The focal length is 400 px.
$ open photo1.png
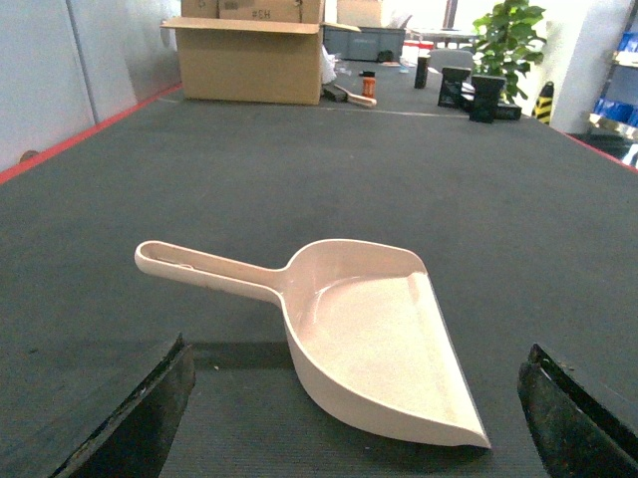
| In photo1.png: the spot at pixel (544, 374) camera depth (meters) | 0.091 |
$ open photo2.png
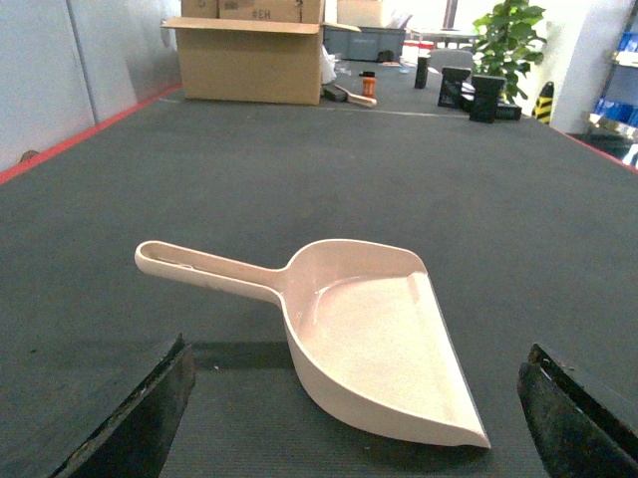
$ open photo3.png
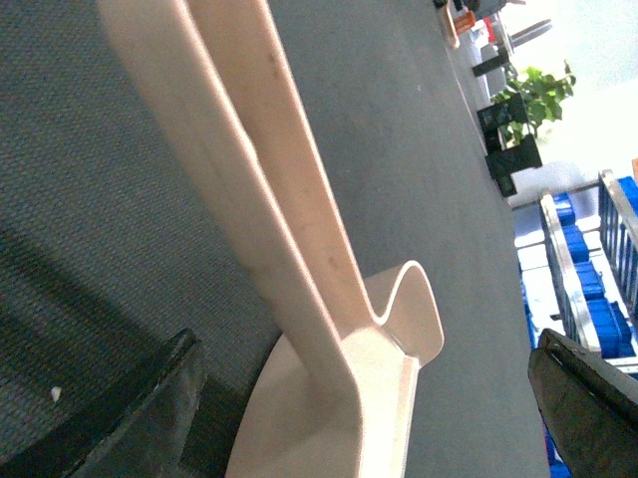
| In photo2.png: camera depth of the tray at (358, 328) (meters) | 0.406 |
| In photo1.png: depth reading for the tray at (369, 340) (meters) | 0.392 |
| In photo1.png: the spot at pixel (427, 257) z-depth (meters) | 0.543 |
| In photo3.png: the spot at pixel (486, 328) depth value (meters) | 0.624 |
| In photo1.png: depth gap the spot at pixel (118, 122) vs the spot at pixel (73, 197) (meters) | 0.413 |
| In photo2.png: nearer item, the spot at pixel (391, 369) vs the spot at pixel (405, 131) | spot at pixel (391, 369) |
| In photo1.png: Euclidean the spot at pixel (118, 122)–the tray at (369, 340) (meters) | 1.004 |
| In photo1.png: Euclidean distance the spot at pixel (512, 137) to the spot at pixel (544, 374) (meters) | 1.193 |
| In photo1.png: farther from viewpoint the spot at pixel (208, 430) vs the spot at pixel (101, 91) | spot at pixel (101, 91) |
